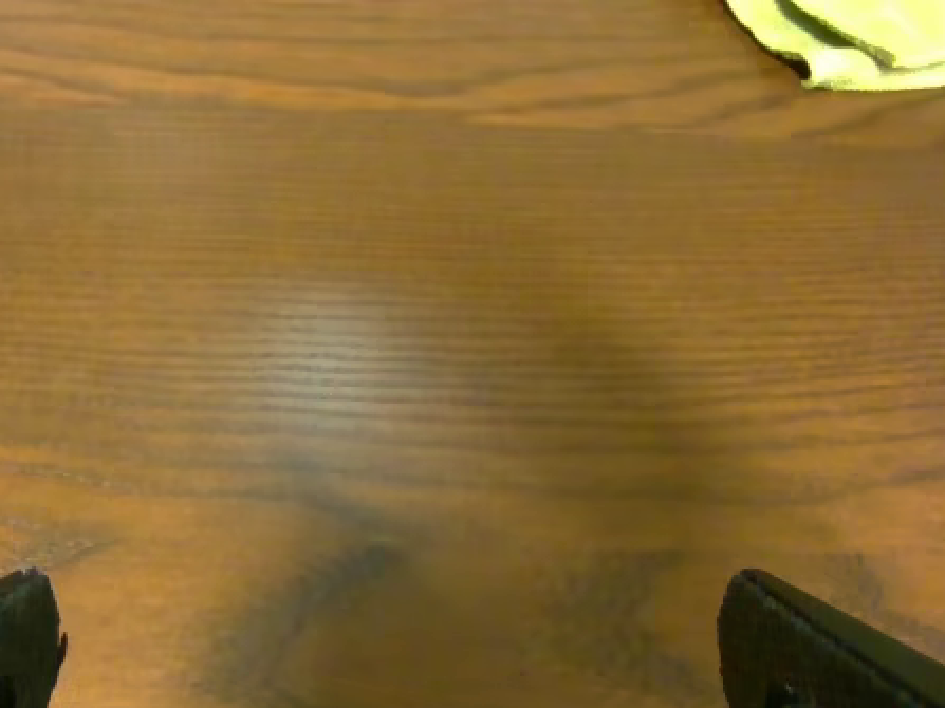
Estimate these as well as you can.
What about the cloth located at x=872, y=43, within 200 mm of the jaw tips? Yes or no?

No.

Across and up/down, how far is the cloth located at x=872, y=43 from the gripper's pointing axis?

Right 223 mm / up 82 mm.

